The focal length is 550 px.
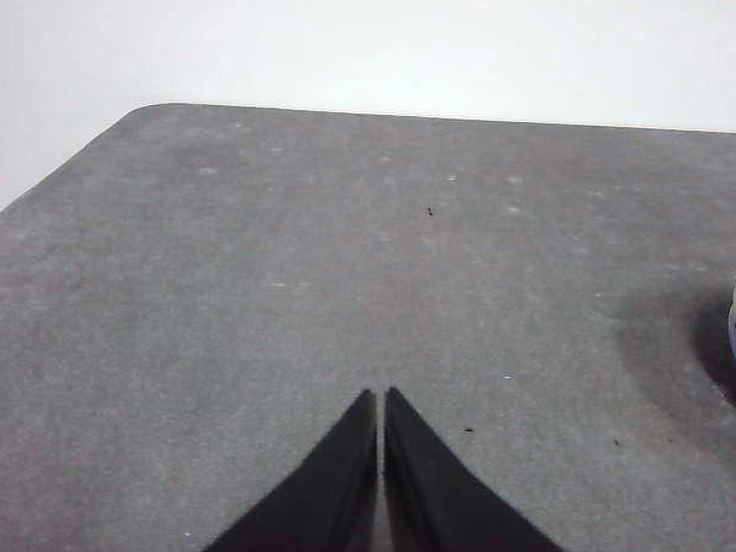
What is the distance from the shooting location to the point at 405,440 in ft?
0.313

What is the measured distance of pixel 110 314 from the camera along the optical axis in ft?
1.108

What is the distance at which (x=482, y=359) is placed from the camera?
0.317 m

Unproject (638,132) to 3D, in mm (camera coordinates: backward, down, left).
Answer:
(-691, -183, -343)

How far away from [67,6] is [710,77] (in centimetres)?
76.1

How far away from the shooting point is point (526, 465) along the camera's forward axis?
255 mm

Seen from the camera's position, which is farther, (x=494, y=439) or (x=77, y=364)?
(x=77, y=364)

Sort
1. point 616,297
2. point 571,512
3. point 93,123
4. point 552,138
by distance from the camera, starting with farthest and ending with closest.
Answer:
1. point 93,123
2. point 552,138
3. point 616,297
4. point 571,512

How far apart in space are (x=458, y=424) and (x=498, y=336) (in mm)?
79

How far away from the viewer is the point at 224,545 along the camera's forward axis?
0.229 ft

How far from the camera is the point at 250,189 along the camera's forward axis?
0.497m

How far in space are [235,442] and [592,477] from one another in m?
0.166

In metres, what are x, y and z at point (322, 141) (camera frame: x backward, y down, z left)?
(-0.612, -0.150, 0.051)

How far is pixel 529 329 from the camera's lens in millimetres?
342

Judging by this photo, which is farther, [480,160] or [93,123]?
[93,123]

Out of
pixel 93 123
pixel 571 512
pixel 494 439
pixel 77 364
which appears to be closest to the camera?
pixel 571 512

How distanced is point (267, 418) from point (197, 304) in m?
0.108

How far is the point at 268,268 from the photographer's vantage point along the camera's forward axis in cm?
38.8

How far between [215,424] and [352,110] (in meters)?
0.508

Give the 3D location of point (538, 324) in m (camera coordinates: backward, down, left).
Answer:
(-0.348, 0.031, -0.109)

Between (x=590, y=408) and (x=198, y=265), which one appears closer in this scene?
(x=590, y=408)

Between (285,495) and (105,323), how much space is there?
0.289m

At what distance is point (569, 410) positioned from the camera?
286mm
